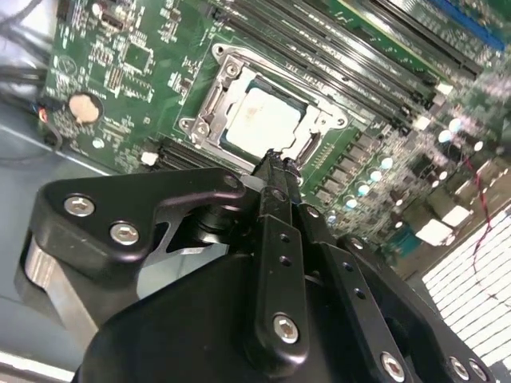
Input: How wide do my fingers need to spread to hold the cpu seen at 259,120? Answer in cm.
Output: 4.3 cm
